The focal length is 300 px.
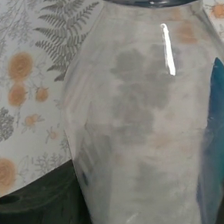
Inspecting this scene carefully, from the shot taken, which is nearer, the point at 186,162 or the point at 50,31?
the point at 186,162

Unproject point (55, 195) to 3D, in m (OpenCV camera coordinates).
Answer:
(-0.014, 0.021, 0.079)

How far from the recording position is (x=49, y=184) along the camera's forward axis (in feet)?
0.286

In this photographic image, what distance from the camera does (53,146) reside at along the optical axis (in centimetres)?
39.8

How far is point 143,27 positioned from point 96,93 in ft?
0.069

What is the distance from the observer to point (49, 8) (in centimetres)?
43.4

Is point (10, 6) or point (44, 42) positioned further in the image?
point (10, 6)

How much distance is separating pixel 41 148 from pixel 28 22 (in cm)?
18.1

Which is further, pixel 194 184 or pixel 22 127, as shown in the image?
pixel 22 127

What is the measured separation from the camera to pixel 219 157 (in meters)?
0.082

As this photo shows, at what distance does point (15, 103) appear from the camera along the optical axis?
1.411 ft

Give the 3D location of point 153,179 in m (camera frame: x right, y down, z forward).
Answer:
(0.011, 0.018, 0.081)

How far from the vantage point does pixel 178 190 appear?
83 millimetres

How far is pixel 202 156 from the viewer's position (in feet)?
0.257

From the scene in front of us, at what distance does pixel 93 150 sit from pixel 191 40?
0.039 metres

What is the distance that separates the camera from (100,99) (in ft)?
0.258
